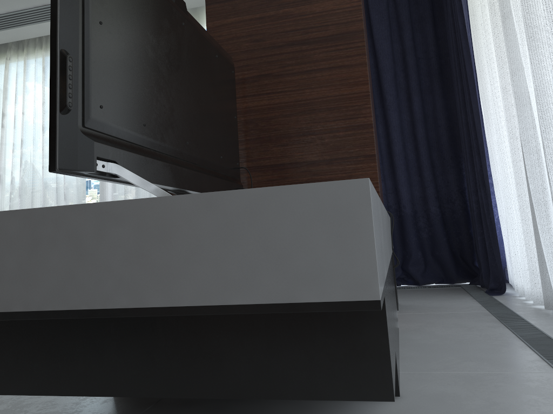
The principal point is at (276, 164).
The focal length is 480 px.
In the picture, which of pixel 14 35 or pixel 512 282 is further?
pixel 14 35

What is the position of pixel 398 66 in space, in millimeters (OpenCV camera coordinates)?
(1005, -806, 3919)

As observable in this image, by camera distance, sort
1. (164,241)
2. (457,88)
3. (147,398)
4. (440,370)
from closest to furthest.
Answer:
(164,241) → (147,398) → (440,370) → (457,88)

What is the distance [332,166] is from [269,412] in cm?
123

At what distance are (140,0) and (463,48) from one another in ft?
8.03

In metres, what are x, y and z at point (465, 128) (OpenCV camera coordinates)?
(1.31, -0.25, 3.31)

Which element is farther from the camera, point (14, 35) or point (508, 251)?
point (14, 35)

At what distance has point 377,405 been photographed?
1.17 meters

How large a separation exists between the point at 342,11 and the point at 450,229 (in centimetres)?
210

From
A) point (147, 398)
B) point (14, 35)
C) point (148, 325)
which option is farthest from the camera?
point (14, 35)

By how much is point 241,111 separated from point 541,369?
5.25ft

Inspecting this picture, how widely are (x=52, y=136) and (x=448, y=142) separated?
321 centimetres

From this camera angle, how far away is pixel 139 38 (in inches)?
53.2

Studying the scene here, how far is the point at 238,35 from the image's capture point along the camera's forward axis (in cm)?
241

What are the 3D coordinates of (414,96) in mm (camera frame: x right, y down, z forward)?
(1089, -540, 3766)

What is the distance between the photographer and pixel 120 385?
0.99m

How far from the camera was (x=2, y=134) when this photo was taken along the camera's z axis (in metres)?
4.75

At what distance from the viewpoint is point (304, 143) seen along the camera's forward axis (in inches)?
88.7

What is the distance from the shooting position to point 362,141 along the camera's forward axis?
2188mm

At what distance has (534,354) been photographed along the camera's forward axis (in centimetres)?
153

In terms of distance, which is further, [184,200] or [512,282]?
[512,282]

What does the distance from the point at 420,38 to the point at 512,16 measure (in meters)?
1.57

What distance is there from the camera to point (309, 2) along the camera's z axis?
234cm
